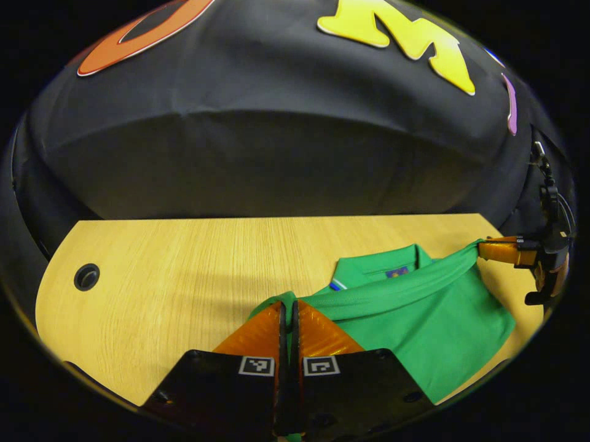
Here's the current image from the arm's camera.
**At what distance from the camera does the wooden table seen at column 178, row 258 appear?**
Depth: 203 mm.

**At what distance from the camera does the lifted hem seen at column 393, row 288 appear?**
Depth: 185 mm.

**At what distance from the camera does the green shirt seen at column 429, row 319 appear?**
Depth: 160 mm.

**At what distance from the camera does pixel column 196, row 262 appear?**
Depth: 205 mm.

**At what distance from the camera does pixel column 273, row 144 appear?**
Depth: 208 mm.

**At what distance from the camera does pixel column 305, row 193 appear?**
Depth: 263 mm.

